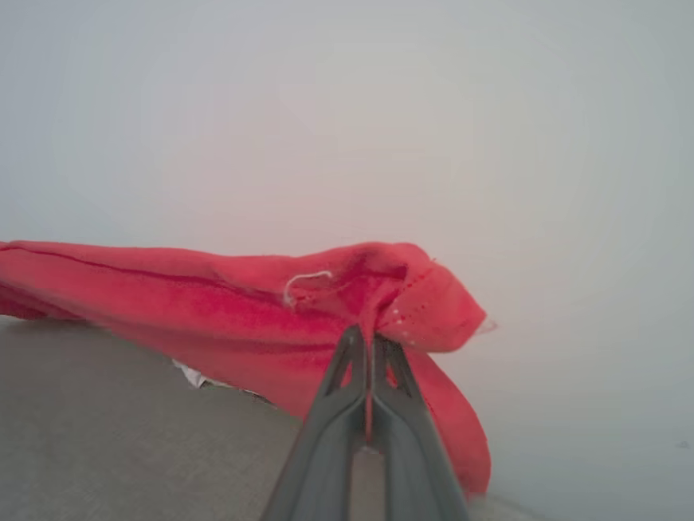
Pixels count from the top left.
[request] What is the distance between the camera and the plain pale wall @ x=574, y=141? Give it in m. Leave out the unit.
[reply] 0.242
[request] Tell me whether the point at x=231, y=40 is closer to the camera than the point at x=672, y=128.
[reply] no
[request] depth from camera for the point at x=503, y=182
Give it in m. Leave out the unit.
[reply] 0.273
